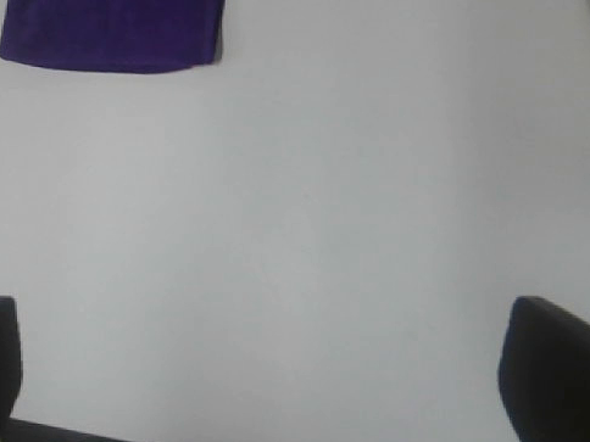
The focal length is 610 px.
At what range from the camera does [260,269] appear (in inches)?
15.93

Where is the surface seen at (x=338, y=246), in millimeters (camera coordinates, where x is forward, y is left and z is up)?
(393, -28, -16)

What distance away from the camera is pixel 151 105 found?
0.430m

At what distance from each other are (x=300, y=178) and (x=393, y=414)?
156 millimetres

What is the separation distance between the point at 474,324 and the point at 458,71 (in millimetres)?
155

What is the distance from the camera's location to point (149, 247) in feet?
1.392

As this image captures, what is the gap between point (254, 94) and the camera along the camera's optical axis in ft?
1.354

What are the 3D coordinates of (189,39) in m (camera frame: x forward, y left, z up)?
(0.423, 0.075, 0.129)

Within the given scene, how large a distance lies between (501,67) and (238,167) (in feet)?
0.583

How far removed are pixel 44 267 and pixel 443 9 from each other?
1.080ft

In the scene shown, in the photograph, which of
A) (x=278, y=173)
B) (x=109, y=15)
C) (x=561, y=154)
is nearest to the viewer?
(x=561, y=154)

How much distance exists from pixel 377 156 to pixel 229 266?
0.121m

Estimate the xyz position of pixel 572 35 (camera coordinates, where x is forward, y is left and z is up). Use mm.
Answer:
(369, -164, 111)

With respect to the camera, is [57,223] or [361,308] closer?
[361,308]

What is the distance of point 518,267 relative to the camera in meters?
0.368

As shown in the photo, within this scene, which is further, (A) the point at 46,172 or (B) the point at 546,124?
(A) the point at 46,172

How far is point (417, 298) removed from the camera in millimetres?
380

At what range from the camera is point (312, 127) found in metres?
0.402

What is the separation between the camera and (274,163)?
1.333ft

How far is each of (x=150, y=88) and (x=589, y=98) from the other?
28.4 centimetres

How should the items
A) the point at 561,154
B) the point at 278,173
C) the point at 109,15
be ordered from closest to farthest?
the point at 561,154
the point at 278,173
the point at 109,15

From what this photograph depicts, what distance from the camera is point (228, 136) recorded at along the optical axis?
415 millimetres

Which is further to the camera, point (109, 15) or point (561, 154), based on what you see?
point (109, 15)
